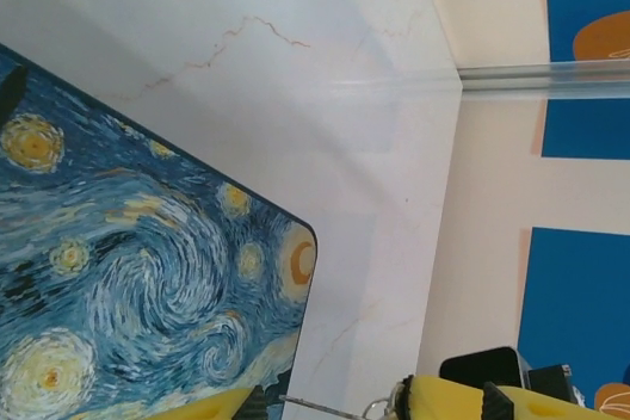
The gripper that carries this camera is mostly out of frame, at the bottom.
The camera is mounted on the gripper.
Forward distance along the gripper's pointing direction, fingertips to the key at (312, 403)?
About 212 mm along the axis.

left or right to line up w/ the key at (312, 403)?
left

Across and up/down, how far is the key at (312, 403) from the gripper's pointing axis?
Move 49 mm to the left and 224 mm down.

